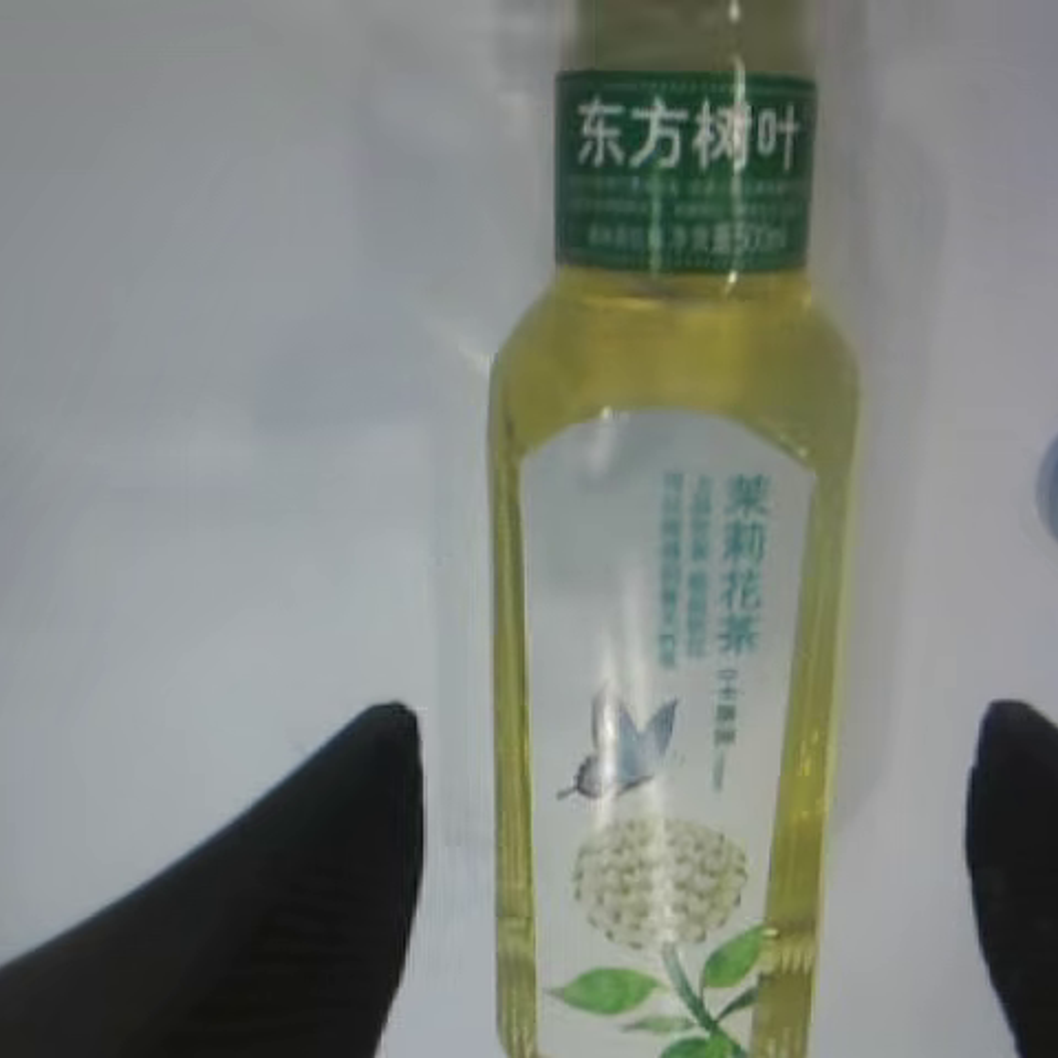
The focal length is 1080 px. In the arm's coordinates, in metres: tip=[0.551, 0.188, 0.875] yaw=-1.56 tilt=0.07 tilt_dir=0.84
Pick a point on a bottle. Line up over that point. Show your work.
Bottle: at (671, 413)
Spot straight below the gripper: (708, 609)
Offset right in the picture ≈ -0.006 m
Offset up in the picture ≈ 0.030 m
Picture right, in the arm's axes = (cos(yaw), sin(yaw)) = (cos(-1.56), sin(-1.56)) = (0.011, -1.000)
Picture up, in the arm's axes = (-sin(yaw), cos(yaw)) = (1.000, 0.011)
Move = offset right × picture right + offset up × picture up = -0.006 × (0.011, -1.000) + 0.030 × (1.000, 0.011) = (0.030, 0.006) m
Target = tip + move = (0.551, 0.188) + (0.030, 0.006) = (0.581, 0.194) m
Distance to move = √(0.030² + 0.006²) = 0.031 m
Lined up already (within 0.02 m)? 0.031 ≥ 0.02, so no
